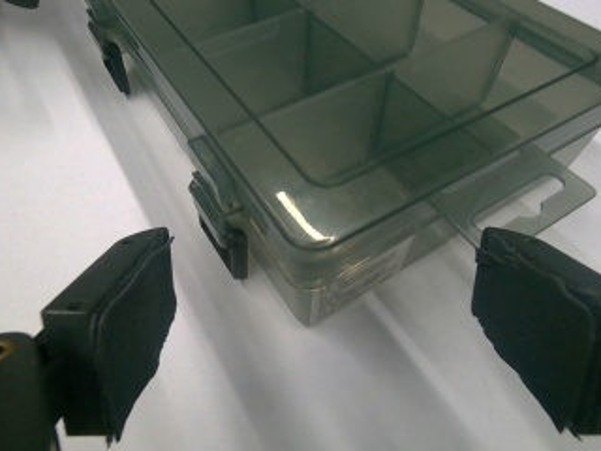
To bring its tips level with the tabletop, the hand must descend 2.5 cm.
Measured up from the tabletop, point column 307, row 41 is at 3.0 cm.
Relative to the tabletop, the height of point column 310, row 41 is 3.1 cm.
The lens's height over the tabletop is 12.2 cm.
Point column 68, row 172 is 0.0 cm above the tabletop.
